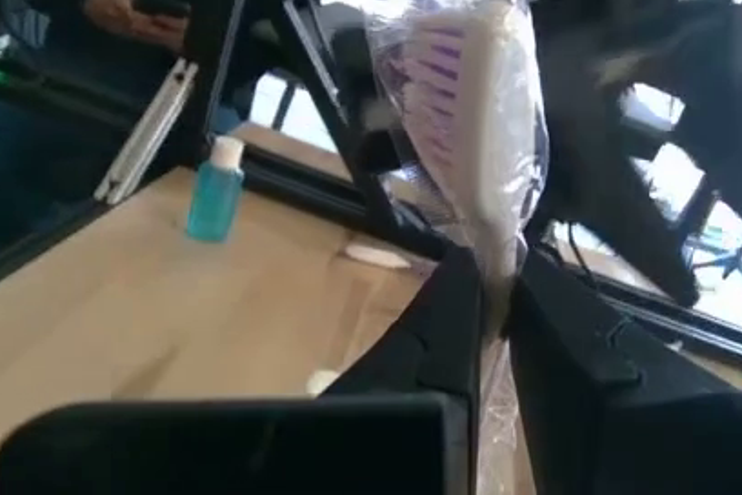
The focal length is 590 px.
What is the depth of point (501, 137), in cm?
9.1
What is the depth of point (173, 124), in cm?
55.2
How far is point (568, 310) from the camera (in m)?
0.08
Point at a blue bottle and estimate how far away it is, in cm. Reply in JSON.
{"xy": [219, 173], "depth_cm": 47.2}
